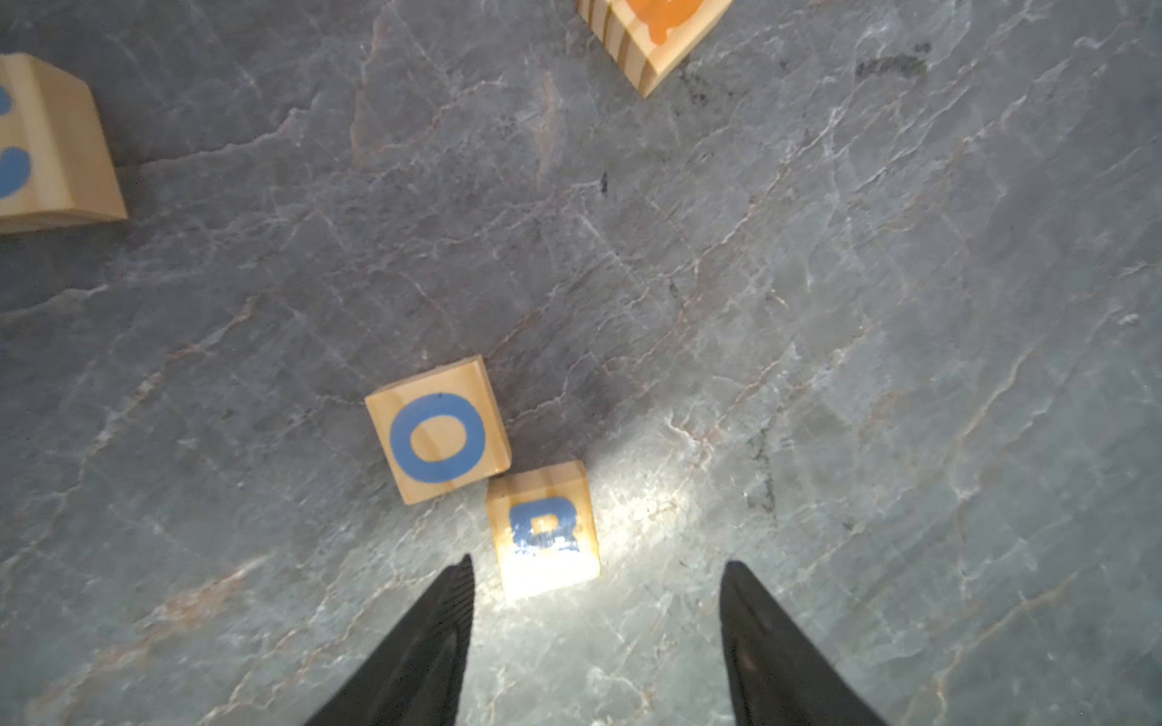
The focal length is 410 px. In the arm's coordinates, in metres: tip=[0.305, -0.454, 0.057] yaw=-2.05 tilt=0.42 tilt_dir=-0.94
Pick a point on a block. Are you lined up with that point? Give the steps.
Block: pixel (538, 503)
Going straight down, the gripper lands at: (569, 536)
Offset right in the picture ≈ -0.009 m
Offset up in the picture ≈ 0.010 m
Picture right, in the arm's axes = (cos(yaw), sin(yaw)) = (cos(-2.05), sin(-2.05)) = (-0.461, -0.887)
Picture up, in the arm's axes = (-sin(yaw), cos(yaw)) = (0.887, -0.461)
Move = offset right × picture right + offset up × picture up = -0.009 × (-0.461, -0.887) + 0.010 × (0.887, -0.461) = (0.013, 0.003) m
Target = tip + move = (0.305, -0.454) + (0.013, 0.003) = (0.318, -0.451) m
Length of the move = √(0.013² + 0.003²) = 0.013 m
Lined up (within 0.02 m)? 0.013 < 0.02, so yes
